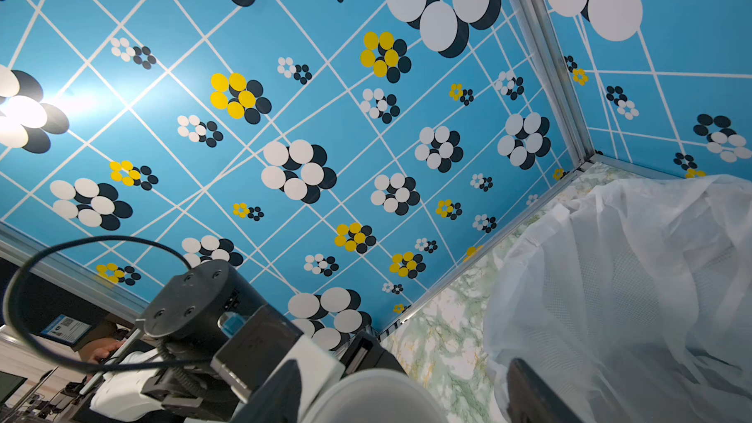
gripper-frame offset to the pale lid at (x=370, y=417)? 0.4 inches left; 0.3 inches down; 0.3 inches back
